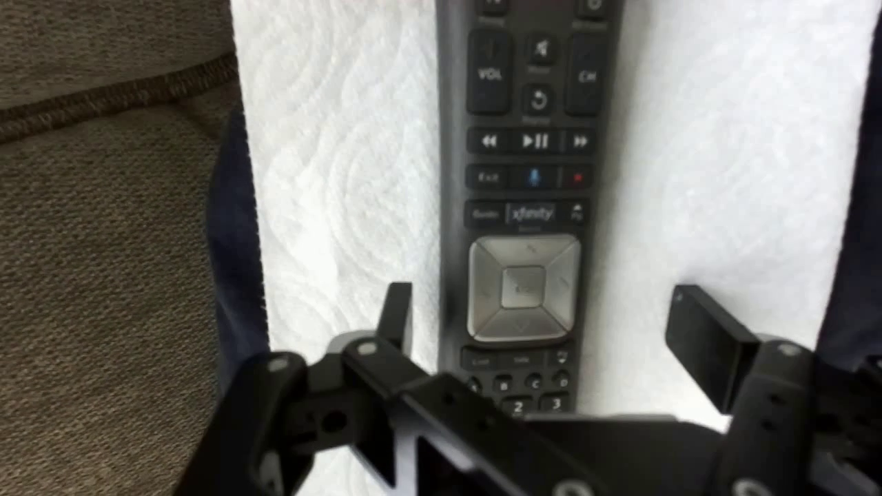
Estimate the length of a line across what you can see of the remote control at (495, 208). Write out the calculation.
Actual size: about 4.3 cm
Opposite edges: (441, 208), (593, 208)
Size in pixels = 593 - 441 = 152 px
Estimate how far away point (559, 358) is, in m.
0.161
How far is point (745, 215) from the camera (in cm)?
15.2
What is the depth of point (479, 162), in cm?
13.6
